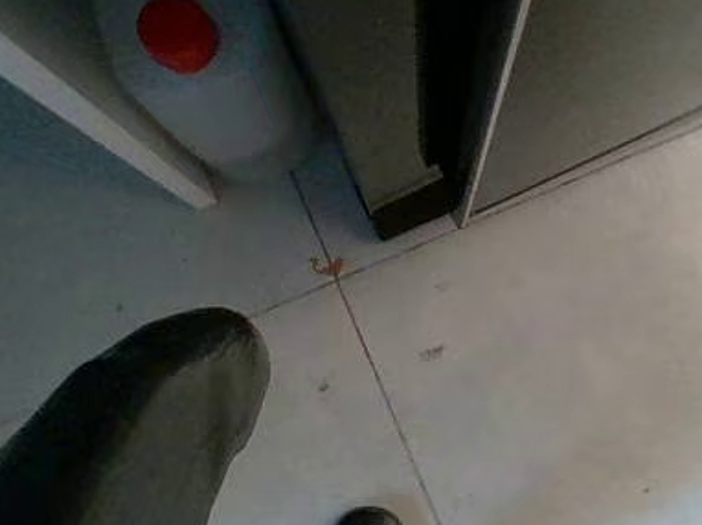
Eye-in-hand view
Q: How far does the camera sit from the translucent jug seen at x=181, y=37 (cm)?
A: 44.5 centimeters.
Q: Work out how far the surface at x=401, y=256 is from the translucent jug seen at x=181, y=37. [cm]
A: 27.1 centimeters.
Q: Let me know whether the surface at x=664, y=445 is farther from the camera than 30 centimeters. (Y/N)
A: Y.
Q: How far is the surface at x=655, y=169 away from the surface at x=294, y=522 (cm)?
A: 43.1 centimeters.
